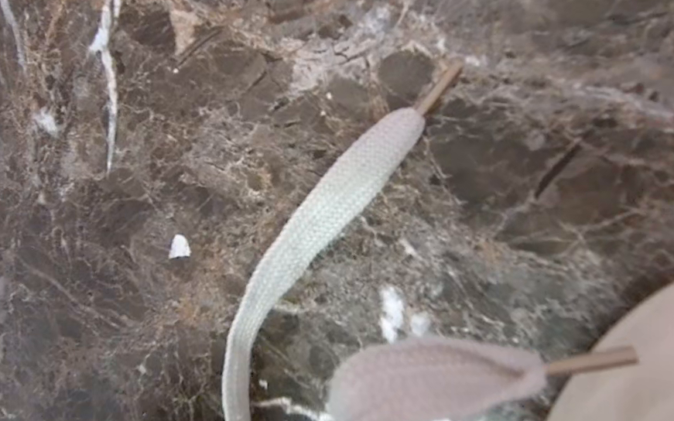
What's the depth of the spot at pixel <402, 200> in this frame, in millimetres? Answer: 157
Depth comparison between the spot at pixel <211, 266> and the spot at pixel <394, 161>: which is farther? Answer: spot at pixel <211, 266>
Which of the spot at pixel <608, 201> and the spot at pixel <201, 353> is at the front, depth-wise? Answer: spot at pixel <608, 201>
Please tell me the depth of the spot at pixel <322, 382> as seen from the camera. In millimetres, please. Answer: 176
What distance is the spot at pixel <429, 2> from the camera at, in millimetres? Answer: 146
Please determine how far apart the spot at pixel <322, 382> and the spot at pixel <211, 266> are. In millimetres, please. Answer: 55
